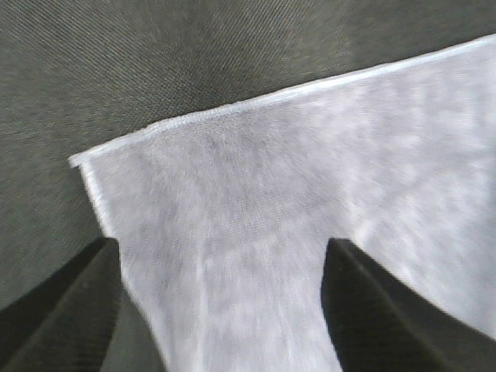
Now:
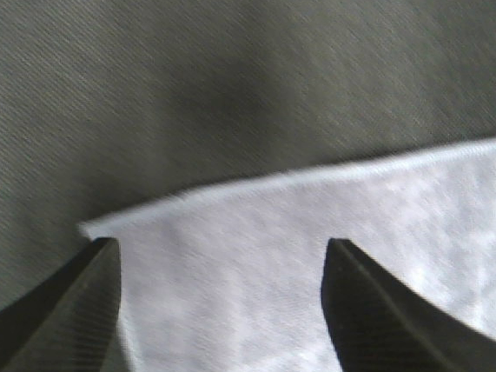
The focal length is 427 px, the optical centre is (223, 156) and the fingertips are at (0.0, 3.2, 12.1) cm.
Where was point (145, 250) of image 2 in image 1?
[120, 172]
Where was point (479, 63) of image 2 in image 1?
[387, 0]
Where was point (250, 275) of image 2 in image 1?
[207, 184]
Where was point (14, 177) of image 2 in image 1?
[14, 124]
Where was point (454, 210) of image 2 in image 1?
[378, 119]
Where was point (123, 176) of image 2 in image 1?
[100, 118]
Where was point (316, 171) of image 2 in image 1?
[255, 98]
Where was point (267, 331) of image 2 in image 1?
[225, 228]
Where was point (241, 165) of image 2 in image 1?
[193, 100]
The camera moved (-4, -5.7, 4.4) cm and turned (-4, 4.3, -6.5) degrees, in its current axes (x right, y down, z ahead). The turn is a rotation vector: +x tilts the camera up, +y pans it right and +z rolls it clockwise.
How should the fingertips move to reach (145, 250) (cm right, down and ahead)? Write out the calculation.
In image 1: (120, 172)
Lens distortion: small
Without the rotation = (120, 172) rotated by (4, -4.3, 6.5) degrees = (86, 128)
Disparity in y = 128 - 250 = -122 px
Pixels from centre = 128 - 156 = -28 px
Depth = (focal length * move down - pixels from centre * move ahead) / disparity = (427 * (-5.7) - (-28) * 4.4) / (-122) = (-2433.9 - (-123.2)) / (-122) = -2310.7 / (-122) = 18.9 cm
Right of the camera = (x - centre x) * depth / focal length = (145 - 223) * 18.9 / 427 = -3.5 cm
Down from the camera = (y - centre y) * depth / focal length = (250 - 156) * 18.9 / 427 = 4.2 cm
Offset = (right, down, depth) - fingertips = (-3.5, 4.2, 18.9) - (0.0, 3.2, 12.1) = (-3.5, 1.0, 6.8) cm
If I closed now, would that point be between the fingertips? no
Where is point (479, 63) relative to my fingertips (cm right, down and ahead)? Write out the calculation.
In image 1: (387, 0)
Lens distortion: small
Without the rotation = (387, 0) rotated by (4, -4.3, 6.5) degrees = (373, -12)
Disparity in x = 373 - 479 = -106 px
Pixels from centre = 373 - 223 = 150 px
Depth = (focal length * move right - pixels from centre * move ahead) / disparity = (427 * (-4) - 150 * 4.4) / (-106) = (-1708 - 660) / (-106) = -2368 / (-106) = 22.3 cm
Right of the camera: about 13.1 cm
Down from the camera: about -4.8 cm
Offset = (right, down, depth) - fingertips = (13.1, -4.8, 22.3) - (0.0, 3.2, 12.1) = (13.1, -8.0, 10.2) cm
If I closed now, would that point be between the fingertips? no
